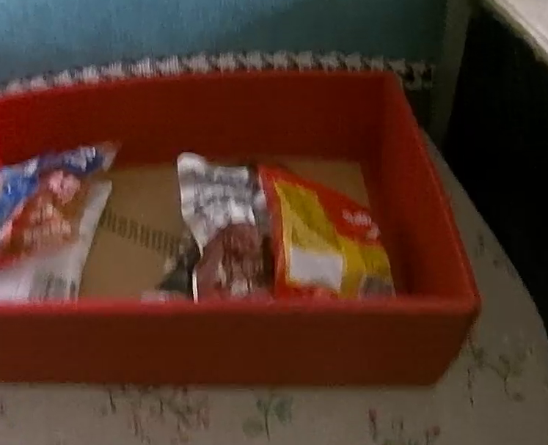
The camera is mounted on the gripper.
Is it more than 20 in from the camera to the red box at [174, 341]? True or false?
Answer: False.
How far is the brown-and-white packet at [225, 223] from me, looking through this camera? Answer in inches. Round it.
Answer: Roughly 11 in.
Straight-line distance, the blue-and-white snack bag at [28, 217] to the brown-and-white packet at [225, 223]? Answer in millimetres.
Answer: Roughly 106 mm.
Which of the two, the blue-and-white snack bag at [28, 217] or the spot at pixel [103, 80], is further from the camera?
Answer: The spot at pixel [103, 80].
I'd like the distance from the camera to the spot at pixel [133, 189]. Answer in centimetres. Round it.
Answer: Roughly 36 cm.
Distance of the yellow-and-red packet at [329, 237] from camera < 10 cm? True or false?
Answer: False.
